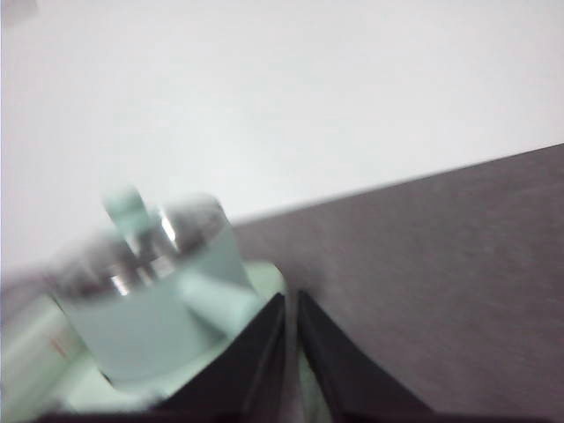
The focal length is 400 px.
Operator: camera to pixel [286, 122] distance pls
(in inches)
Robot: It's 27.1 in away.
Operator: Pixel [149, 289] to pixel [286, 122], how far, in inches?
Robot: roughly 17.9 in
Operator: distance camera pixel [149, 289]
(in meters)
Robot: 0.298 m.
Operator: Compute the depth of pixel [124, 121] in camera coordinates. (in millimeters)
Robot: That's 718 mm.
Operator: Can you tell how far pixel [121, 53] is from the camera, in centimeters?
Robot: Its depth is about 67.1 cm.
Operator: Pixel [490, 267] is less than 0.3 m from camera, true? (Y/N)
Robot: N.
